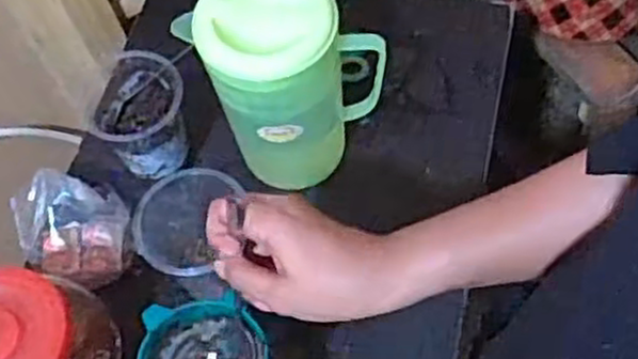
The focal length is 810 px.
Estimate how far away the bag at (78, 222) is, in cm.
71.8
